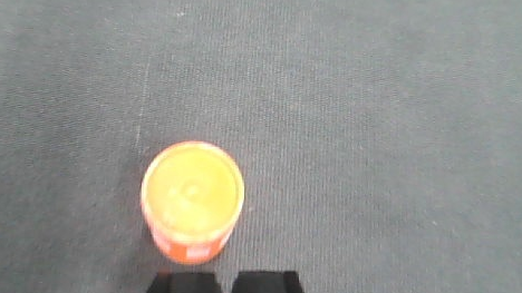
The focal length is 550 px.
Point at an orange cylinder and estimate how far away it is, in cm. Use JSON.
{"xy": [193, 186], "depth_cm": 24.4}
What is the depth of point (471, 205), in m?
0.33
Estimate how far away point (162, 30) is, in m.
0.36
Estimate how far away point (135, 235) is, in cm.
31.0
